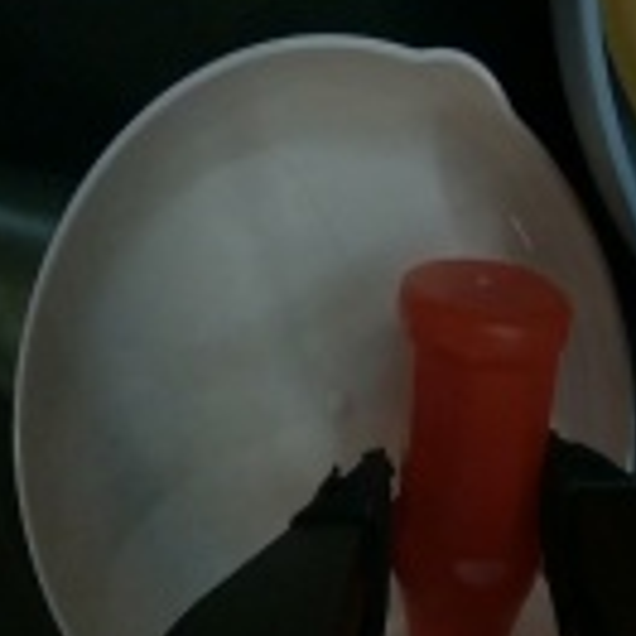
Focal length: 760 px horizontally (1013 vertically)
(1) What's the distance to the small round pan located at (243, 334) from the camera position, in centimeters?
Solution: 17.0 cm
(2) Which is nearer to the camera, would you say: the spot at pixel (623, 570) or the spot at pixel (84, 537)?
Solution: The spot at pixel (623, 570)
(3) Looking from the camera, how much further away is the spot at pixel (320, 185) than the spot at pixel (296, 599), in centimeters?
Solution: 7.0 cm
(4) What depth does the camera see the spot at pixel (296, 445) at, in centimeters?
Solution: 17.4 cm
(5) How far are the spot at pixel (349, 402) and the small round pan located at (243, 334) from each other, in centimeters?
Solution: 2.6 cm
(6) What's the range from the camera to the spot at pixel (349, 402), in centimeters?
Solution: 17.2 cm
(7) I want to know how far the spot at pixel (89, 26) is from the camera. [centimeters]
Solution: 17.0 cm
